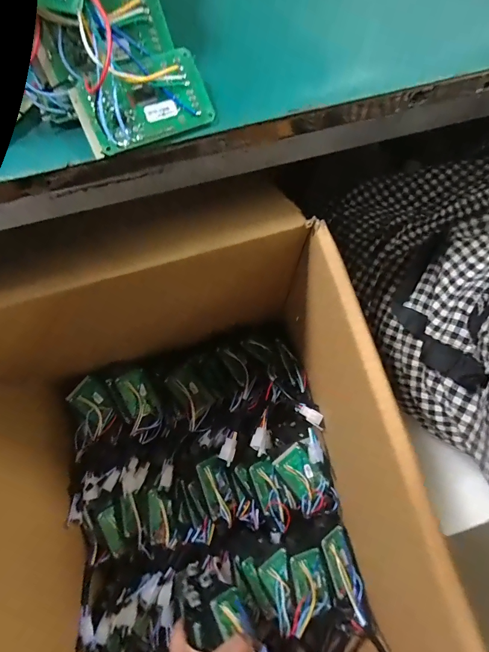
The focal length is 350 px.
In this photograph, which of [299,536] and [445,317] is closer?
[445,317]

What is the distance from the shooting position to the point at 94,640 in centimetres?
50.6

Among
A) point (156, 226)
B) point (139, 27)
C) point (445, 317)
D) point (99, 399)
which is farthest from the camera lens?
point (99, 399)

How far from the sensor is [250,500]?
54.4cm

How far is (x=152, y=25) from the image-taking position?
221 mm

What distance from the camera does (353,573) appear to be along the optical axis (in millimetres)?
499

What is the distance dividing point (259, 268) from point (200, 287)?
0.11 meters

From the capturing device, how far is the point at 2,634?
461mm

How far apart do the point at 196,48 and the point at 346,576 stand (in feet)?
2.38

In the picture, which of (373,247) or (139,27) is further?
(373,247)

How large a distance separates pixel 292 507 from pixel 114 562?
12.11 inches

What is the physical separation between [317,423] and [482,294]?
245mm

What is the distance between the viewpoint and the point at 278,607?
481 millimetres

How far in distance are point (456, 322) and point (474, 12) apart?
0.41m

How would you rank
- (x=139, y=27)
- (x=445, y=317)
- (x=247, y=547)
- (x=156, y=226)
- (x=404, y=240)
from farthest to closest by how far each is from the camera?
(x=247, y=547)
(x=404, y=240)
(x=445, y=317)
(x=156, y=226)
(x=139, y=27)

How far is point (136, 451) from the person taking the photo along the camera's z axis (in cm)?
61.1

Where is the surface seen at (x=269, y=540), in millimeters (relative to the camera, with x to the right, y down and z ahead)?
(37, 321, 525)

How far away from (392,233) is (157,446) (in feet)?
1.62

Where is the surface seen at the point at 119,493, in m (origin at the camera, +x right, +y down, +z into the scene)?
(-0.198, 0.265, 0.558)

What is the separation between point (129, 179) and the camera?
254 millimetres

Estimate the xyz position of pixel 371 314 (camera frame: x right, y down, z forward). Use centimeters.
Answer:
(15.8, -1.5, 43.5)

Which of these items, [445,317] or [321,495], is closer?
[445,317]

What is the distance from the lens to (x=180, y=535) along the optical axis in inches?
21.32
